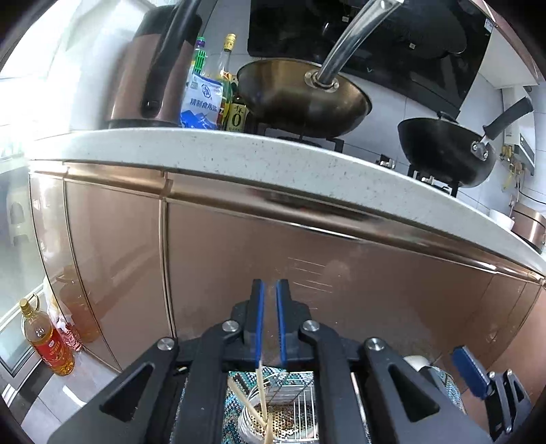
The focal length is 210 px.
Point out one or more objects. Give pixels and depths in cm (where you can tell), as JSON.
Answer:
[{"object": "oil bottle", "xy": [48, 342]}, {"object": "salt bag", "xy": [201, 102], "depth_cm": 39.7}, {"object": "wooden chopstick", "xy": [261, 386]}, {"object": "speckled white counter", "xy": [239, 154], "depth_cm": 19.7}, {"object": "metal holder", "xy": [272, 410]}]

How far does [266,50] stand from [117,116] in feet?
2.01

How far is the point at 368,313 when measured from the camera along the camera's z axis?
25.6 centimetres

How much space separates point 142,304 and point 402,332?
44.4 centimetres

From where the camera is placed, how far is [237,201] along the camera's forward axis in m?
0.22

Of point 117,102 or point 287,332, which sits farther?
point 117,102

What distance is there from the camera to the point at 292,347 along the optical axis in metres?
0.07

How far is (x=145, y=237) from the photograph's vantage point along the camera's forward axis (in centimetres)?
25.0

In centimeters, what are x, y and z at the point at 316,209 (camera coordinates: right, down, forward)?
(4.8, -2.1, 21.2)

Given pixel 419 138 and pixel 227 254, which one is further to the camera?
pixel 419 138

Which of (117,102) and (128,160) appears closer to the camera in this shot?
(128,160)

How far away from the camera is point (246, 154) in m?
0.20

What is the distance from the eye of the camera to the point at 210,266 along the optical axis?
0.25 meters

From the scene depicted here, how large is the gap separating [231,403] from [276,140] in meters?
0.35

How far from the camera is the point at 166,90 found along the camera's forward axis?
246 mm

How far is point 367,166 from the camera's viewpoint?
18.7cm

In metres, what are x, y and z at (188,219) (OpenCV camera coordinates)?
(-0.095, -0.012, 0.233)

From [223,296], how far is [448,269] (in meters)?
0.33
